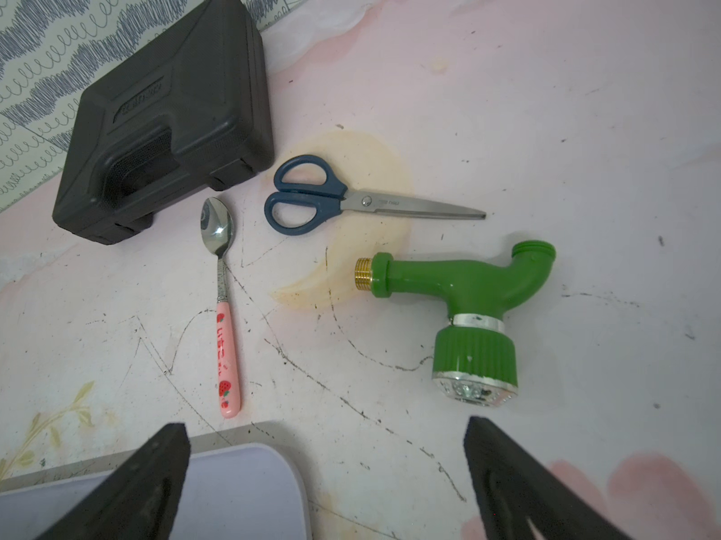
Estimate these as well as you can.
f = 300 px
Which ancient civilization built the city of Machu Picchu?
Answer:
Machu Picchu was built by the Inca civilization in the fifteenth century.
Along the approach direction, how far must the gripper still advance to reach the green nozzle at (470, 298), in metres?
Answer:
0.074
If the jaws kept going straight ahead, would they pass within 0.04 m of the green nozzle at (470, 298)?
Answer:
Nope
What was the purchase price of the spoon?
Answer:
The photo does not show what the spoon cost, so its price cannot be determined.
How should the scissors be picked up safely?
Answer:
They should be grasped by the handles, with the blades kept closed and pointed away from people.
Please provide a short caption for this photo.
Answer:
Assorted household items on a worn, marked surface
